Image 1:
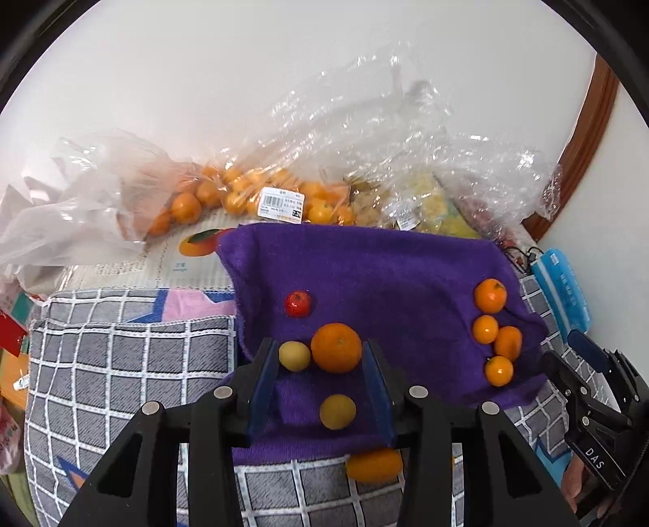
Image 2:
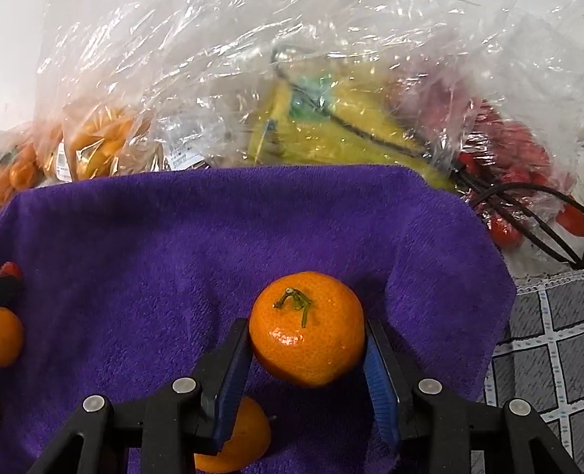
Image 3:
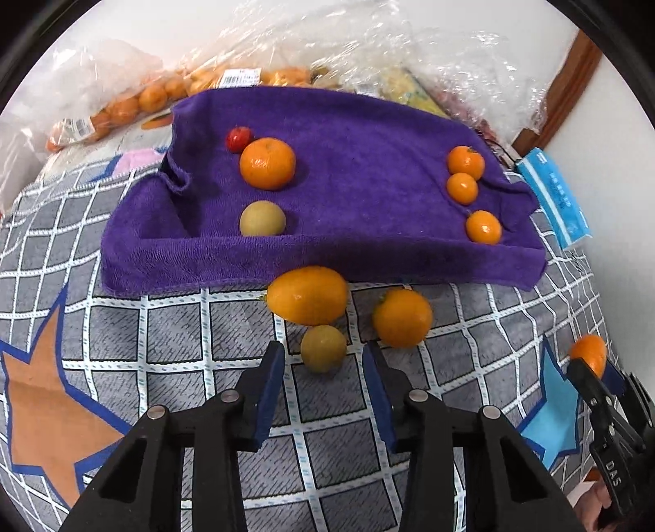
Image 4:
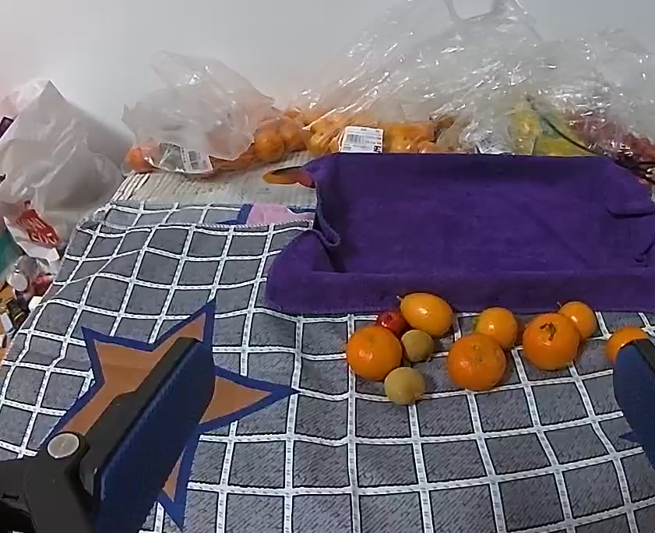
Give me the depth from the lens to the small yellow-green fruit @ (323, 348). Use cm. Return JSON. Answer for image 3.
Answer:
{"answer_cm": 12.0}
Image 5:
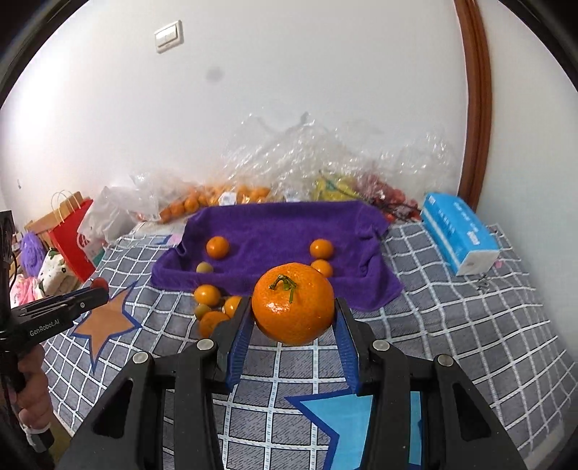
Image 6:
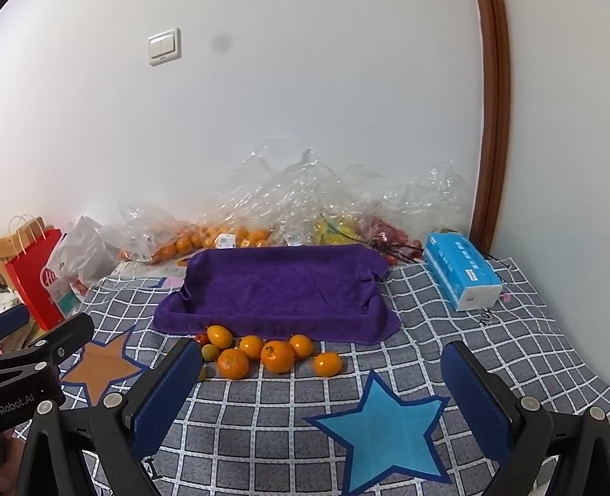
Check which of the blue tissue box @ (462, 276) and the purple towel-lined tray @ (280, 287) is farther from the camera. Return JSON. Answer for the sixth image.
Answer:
{"answer": "purple towel-lined tray"}
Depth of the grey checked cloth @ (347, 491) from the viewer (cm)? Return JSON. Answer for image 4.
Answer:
{"answer_cm": 27.5}
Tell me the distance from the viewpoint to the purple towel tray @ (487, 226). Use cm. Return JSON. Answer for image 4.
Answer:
{"answer_cm": 46.7}
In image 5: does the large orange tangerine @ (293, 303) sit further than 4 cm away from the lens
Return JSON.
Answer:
{"answer": true}
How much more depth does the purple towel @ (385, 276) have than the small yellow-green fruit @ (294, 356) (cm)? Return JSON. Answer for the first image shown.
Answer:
{"answer_cm": 8.6}
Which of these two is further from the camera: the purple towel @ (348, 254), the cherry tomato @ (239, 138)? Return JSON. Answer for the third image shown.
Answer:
{"answer": "cherry tomato"}
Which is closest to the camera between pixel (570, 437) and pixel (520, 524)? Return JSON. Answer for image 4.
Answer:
{"answer": "pixel (520, 524)"}
